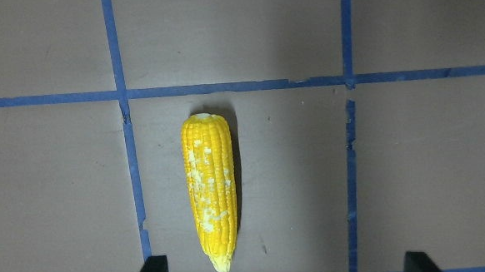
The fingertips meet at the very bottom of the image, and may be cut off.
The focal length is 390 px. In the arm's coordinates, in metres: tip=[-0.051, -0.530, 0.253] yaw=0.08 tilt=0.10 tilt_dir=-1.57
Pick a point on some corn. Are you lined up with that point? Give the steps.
Corn: at (207, 146)
Spot straight below the gripper: (267, 129)
Offset right in the image ~ -0.060 m
Offset up in the image ~ -0.005 m
Image right, in the arm's axes = (cos(yaw), sin(yaw)) = (cos(0.08), sin(0.08)) = (0.997, 0.080)
Image up, in the arm's axes = (-sin(yaw), cos(yaw)) = (-0.080, 0.997)
Move = offset right * image right + offset up * image up = -0.060 * (0.997, 0.080) + (-0.005) * (-0.080, 0.997) = (-0.059, -0.010) m
New position = tip + move = (-0.051, -0.530) + (-0.059, -0.010) = (-0.110, -0.540) m
Distance to move = sqrt((-0.059)**2 + (-0.010)**2) = 0.060 m
Lined up (within 0.02 m)? 0.060 >= 0.02, so no
